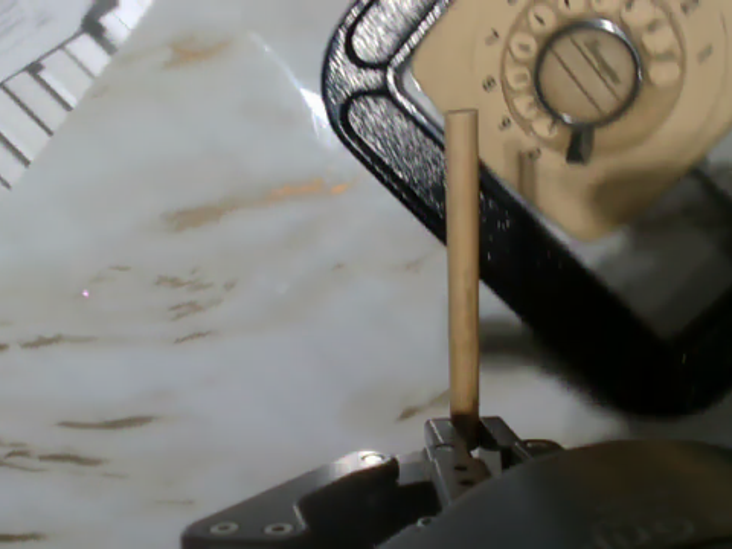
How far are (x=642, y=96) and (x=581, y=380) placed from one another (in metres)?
0.18

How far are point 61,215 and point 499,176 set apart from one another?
0.27 metres

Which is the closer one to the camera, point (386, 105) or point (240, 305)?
point (386, 105)

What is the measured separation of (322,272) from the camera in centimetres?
42.3

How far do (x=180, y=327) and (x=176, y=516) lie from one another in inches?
5.15

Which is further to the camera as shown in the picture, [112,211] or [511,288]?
[112,211]

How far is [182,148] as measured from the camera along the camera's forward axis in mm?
420

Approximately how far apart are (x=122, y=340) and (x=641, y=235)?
32.5cm

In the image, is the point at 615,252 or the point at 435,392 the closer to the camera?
the point at 615,252

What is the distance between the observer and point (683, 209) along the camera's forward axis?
1.283 ft

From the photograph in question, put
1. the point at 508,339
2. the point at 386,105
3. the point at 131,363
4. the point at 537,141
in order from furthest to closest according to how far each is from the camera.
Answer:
1. the point at 131,363
2. the point at 508,339
3. the point at 386,105
4. the point at 537,141

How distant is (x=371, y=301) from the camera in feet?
1.39

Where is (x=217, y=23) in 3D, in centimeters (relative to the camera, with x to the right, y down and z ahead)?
(-8.7, -14.7, 40.4)

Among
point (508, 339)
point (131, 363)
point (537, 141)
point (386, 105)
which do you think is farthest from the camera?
point (131, 363)

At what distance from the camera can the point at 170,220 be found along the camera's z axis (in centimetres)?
42.9

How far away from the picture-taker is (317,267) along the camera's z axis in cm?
42.3

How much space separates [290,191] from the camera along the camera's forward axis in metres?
0.42

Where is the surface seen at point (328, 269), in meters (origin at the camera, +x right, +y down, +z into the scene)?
(-0.023, -0.003, 0.422)

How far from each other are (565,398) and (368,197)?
16.9 centimetres

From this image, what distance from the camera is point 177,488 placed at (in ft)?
1.50

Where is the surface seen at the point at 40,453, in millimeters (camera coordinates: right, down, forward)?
(-222, 122, 466)

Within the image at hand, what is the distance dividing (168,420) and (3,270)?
0.14m

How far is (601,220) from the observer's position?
35.4cm
